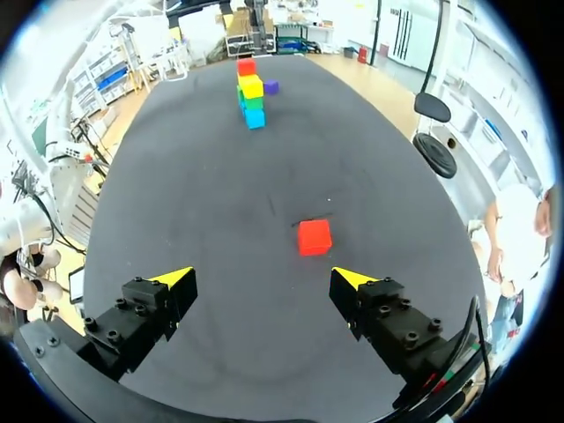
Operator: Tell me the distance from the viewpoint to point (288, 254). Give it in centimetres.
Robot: ~20.4 centimetres
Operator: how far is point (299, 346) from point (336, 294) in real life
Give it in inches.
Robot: ~4.3 inches
